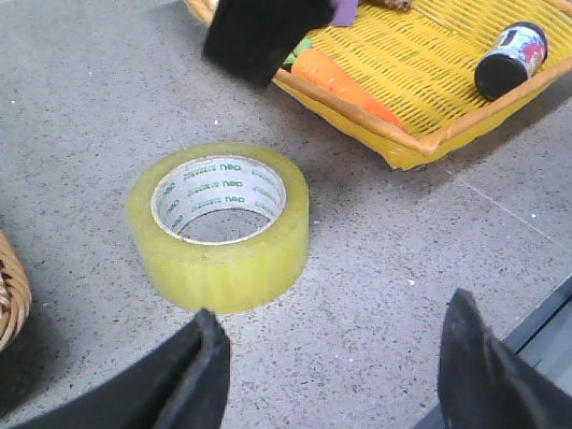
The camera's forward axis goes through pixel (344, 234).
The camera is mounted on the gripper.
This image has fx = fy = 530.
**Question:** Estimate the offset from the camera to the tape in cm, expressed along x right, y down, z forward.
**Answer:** (-6.7, 2.5, 30.4)

